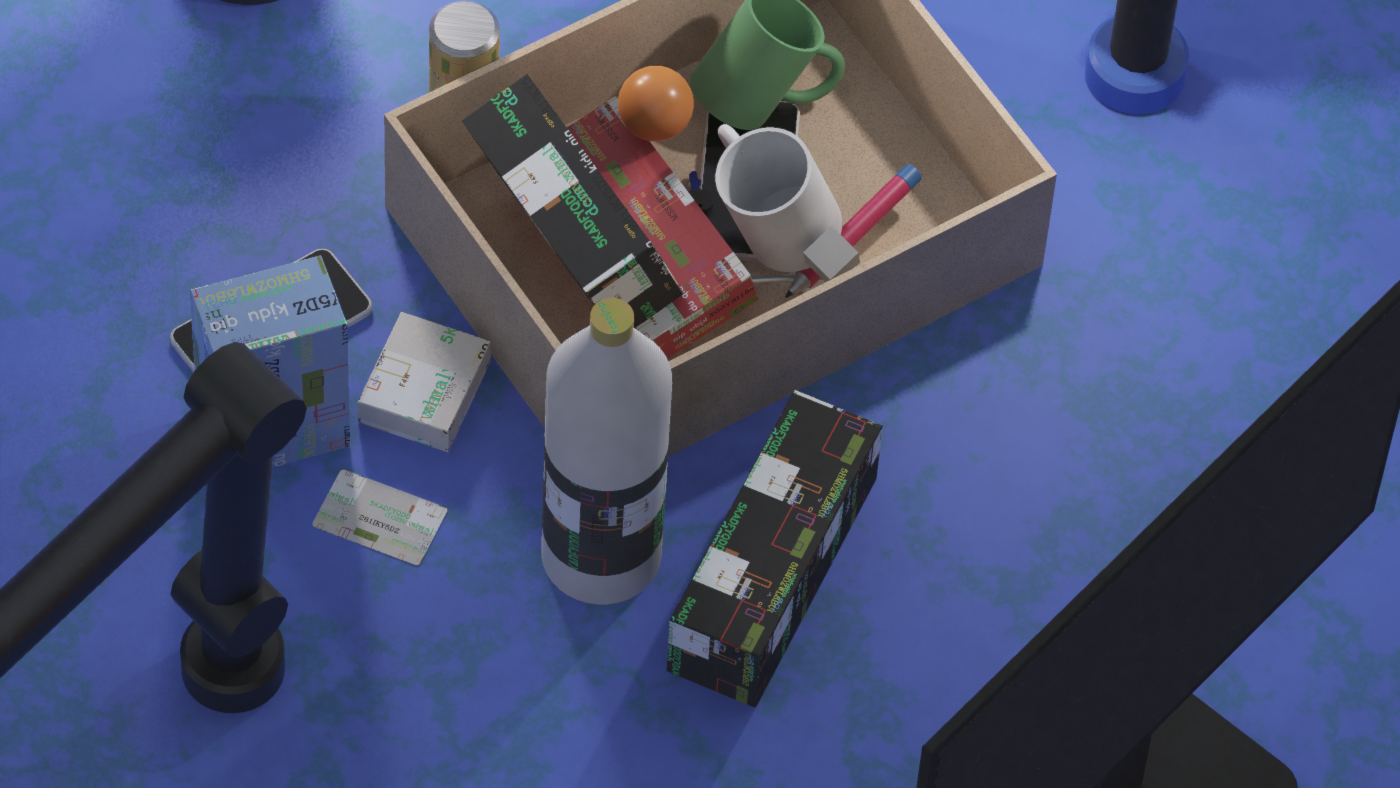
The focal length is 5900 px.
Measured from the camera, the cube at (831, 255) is 14.3 feet away.
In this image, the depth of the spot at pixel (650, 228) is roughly 14.4 feet.
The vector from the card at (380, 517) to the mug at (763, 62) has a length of 1.5 feet.
